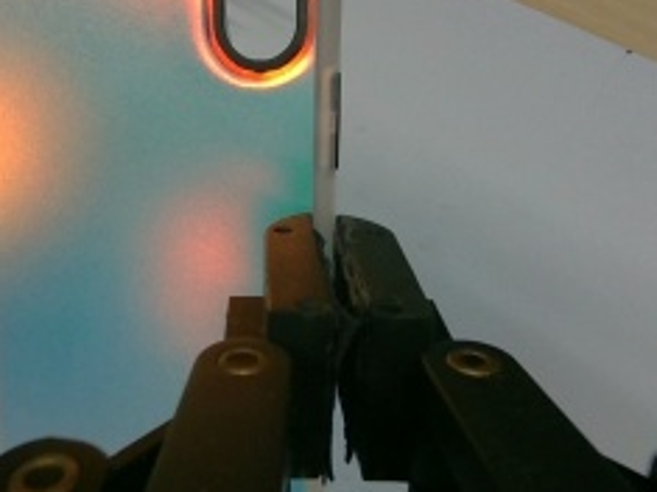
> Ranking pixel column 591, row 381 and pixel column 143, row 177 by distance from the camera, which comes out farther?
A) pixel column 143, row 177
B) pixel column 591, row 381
B
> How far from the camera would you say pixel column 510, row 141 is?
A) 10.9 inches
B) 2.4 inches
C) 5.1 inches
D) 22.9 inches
A
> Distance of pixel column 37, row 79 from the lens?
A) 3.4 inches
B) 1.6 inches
A
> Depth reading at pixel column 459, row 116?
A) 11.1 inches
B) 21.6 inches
A
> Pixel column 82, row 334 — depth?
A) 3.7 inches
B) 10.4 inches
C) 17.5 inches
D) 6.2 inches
A
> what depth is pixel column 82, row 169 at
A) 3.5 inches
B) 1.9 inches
A
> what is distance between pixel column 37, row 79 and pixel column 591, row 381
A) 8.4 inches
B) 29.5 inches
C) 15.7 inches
A
